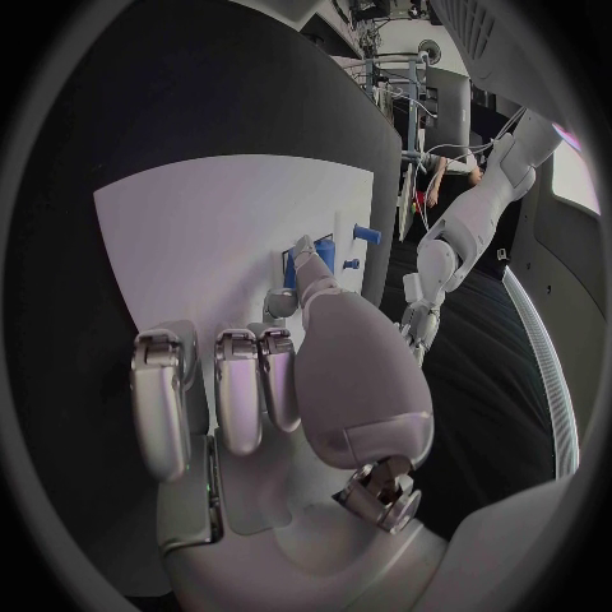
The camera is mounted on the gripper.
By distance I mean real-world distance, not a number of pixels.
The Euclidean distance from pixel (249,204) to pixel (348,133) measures 7.4 in.
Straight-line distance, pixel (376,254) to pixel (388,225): 5.3 in.
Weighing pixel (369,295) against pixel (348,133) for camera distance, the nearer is pixel (348,133).
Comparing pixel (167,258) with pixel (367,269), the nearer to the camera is pixel (167,258).
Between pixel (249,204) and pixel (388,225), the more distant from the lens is pixel (388,225).
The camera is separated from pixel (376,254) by 17.9 in.
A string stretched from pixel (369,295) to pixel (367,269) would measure 4.3 in.
